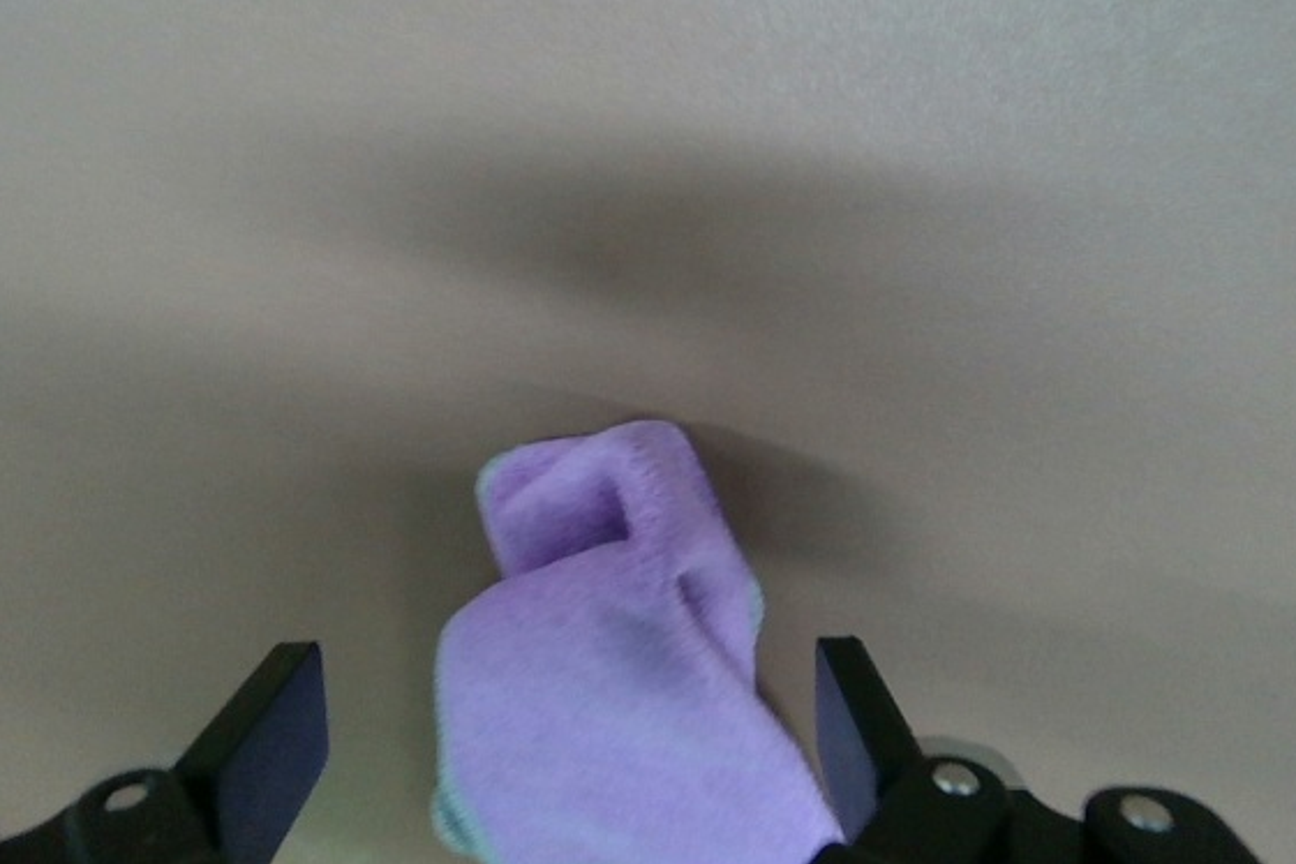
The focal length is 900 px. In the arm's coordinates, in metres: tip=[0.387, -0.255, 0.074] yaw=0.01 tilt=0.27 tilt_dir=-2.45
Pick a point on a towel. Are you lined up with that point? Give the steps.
Towel: at (613, 745)
Going straight down, the gripper lands at: (626, 529)
Offset right in the image ≈ -0.006 m
Offset up in the image ≈ -0.065 m
Image right, in the arm's axes = (cos(yaw), sin(yaw)) = (cos(0.01), sin(0.01)) = (1.000, 0.010)
Image up, in the arm's axes = (-sin(yaw), cos(yaw)) = (-0.010, 1.000)
Move = offset right * image right + offset up * image up = -0.006 * (1.000, 0.010) + (-0.065) * (-0.010, 1.000) = (-0.005, -0.065) m
Target = tip + move = (0.387, -0.255) + (-0.005, -0.065) = (0.382, -0.320) m
Distance to move = sqrt((-0.005)^2 + (-0.065)^2) = 0.065 m
Lined up (within 0.02 m)? 0.065 >= 0.02, so no
